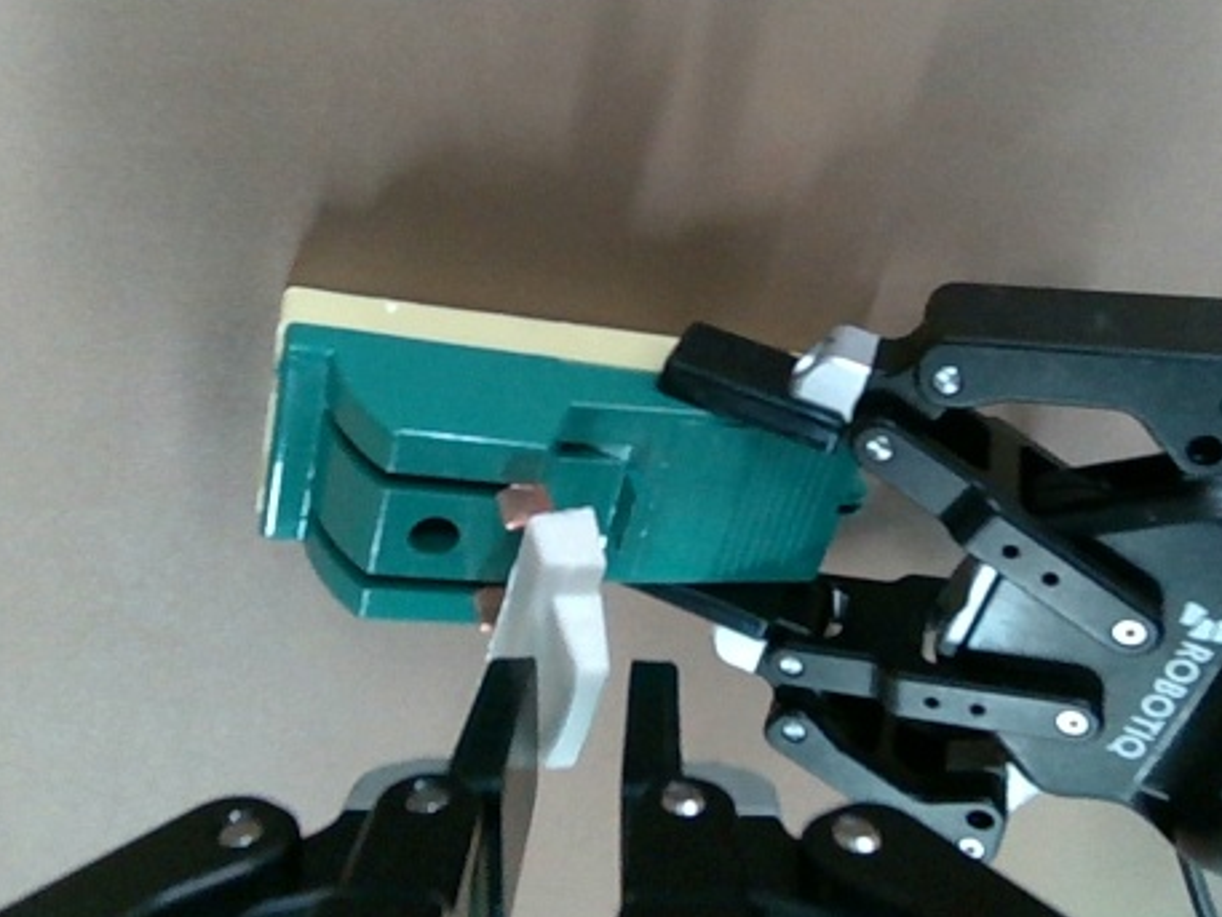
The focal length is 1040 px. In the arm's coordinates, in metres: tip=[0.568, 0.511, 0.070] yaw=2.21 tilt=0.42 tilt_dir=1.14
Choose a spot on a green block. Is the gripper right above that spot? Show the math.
Green block: at (602, 482)
Spot straight below the gripper: (540, 487)
Gap right in the image ≈ 0.008 m
Gap up in the image ≈ 0.024 m
Image right, in the arm's axes = (cos(yaw), sin(yaw)) = (cos(2.21), sin(2.21)) = (-0.597, 0.803)
Image up, in the arm's axes = (-sin(yaw), cos(yaw)) = (-0.803, -0.597)
Move = gap right × image right + gap up × image up = 0.008 × (-0.597, 0.803) + 0.024 × (-0.803, -0.597) = (-0.024, -0.008) m
Goal = tip + move = (0.568, 0.511) + (-0.024, -0.008) = (0.544, 0.503) m
Distance to move = √((-0.024)² + (-0.008)²) = 0.025 m
Lined up (within 0.02 m)? 0.025 ≥ 0.02, so no
